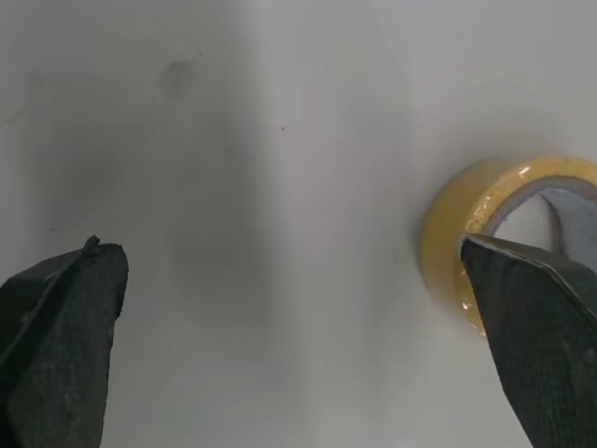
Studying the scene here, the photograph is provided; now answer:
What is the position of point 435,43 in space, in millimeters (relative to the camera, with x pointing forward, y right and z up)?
(112, 32, 42)

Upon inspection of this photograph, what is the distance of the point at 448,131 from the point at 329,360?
0.203 ft

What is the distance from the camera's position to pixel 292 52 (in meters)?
0.106

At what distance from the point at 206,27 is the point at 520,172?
0.245 feet

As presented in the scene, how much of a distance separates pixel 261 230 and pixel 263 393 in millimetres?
39

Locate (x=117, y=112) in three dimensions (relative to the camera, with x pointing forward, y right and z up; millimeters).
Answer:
(99, -39, 24)

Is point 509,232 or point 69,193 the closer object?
point 69,193

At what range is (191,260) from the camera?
107 mm

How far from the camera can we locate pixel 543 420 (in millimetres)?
76

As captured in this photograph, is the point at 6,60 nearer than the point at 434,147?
Yes

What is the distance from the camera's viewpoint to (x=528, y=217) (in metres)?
0.124

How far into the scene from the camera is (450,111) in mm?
115

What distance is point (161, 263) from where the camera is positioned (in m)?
0.105

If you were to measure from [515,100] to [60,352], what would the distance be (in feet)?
0.366

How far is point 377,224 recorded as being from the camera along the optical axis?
0.380ft

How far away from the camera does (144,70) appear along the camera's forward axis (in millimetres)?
99

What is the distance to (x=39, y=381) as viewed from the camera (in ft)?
0.192

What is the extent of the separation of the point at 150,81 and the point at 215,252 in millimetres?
40

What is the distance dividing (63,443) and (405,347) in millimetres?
81

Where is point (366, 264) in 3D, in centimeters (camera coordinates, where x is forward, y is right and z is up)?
(11.7, 1.6, -1.0)
